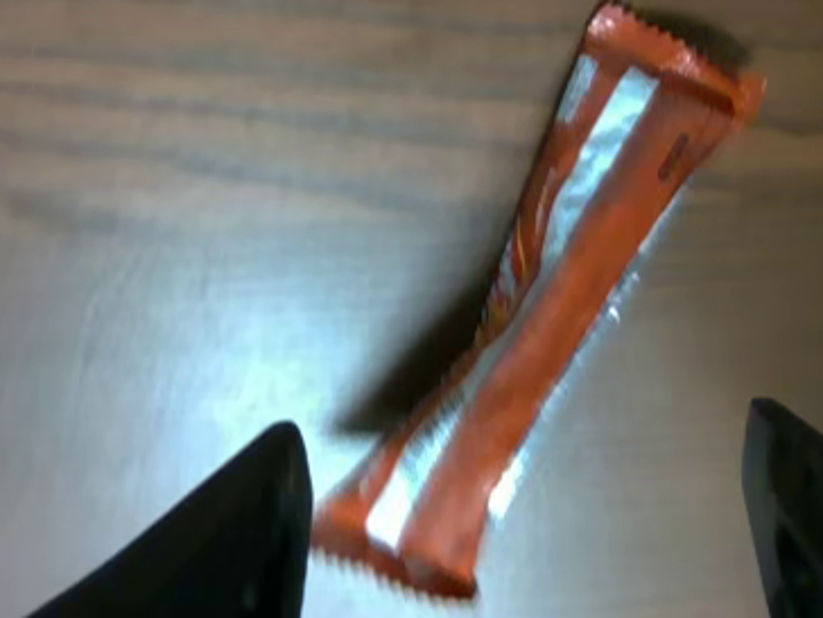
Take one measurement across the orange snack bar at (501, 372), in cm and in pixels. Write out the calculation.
True size ≈ 18.1 cm
Edge pixels: (389, 577), (694, 24)
Apparent size = √((694 − 389)² + (577 − 24)²) = 632 px
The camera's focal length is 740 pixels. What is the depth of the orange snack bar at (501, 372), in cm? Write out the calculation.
Distance from the camera = focal length × true size / apparent size = 740 × 18.1 / 632 = 21.2 cm
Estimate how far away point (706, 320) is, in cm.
24.0
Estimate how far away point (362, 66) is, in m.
0.202
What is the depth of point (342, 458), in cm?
23.1
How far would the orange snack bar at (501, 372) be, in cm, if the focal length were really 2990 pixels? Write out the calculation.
Distance from the camera = focal length × true size / apparent size = 2990 × 18.1 / 632 = 85.6 cm
